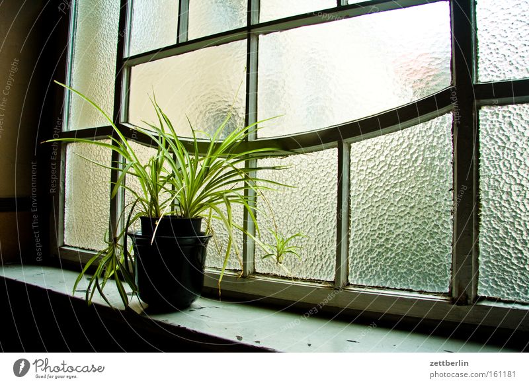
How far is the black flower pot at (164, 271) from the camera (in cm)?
48.1
